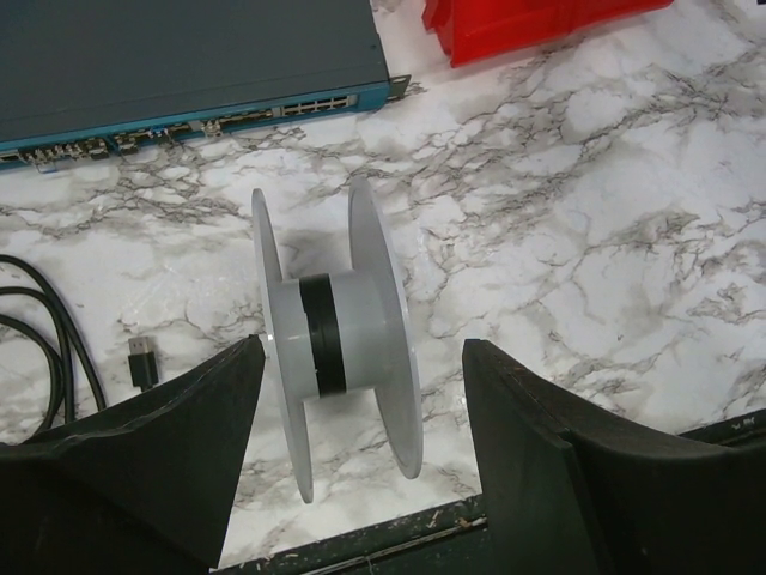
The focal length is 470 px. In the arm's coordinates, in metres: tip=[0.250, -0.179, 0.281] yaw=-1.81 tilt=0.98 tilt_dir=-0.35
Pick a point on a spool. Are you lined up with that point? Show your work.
Spool: pixel (339, 338)
Where the gripper would land if it went straight down: (339, 345)
Offset right in the image ≈ 0.000 m
Offset up in the image ≈ 0.004 m
Image right, in the arm's axes = (cos(yaw), sin(yaw)) = (cos(-1.81), sin(-1.81)) = (-0.237, -0.972)
Image up, in the arm's axes = (-sin(yaw), cos(yaw)) = (0.972, -0.237)
Move = offset right · image right + offset up · image up = 0.000 · (-0.237, -0.972) + 0.004 · (0.972, -0.237) = (0.004, -0.001) m
Target = tip + move = (0.250, -0.179) + (0.004, -0.001) = (0.254, -0.180) m
Distance to move = √(0.004² + (-0.001)²) = 0.004 m
Lined up (within 0.02 m)? 0.004 < 0.02, so yes
